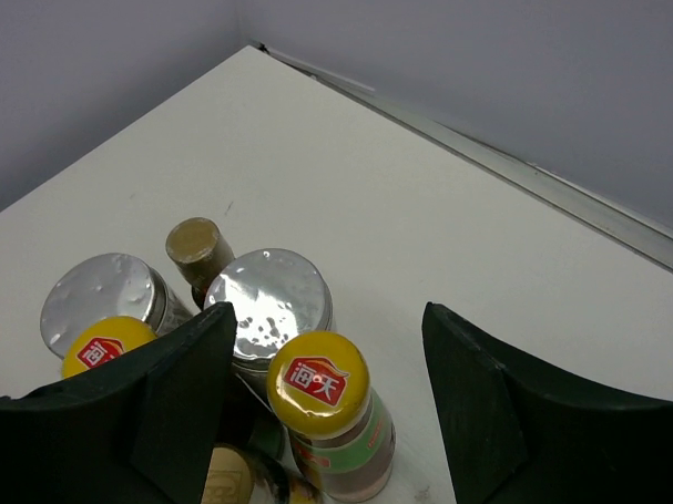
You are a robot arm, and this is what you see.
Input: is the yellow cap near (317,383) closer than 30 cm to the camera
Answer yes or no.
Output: yes
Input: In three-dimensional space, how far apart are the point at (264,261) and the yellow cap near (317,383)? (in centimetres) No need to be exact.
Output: 9
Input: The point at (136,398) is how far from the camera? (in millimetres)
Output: 77
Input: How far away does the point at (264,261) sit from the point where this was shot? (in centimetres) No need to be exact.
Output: 21
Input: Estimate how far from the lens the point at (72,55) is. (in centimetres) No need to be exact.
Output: 46
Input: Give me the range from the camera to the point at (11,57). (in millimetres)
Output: 422
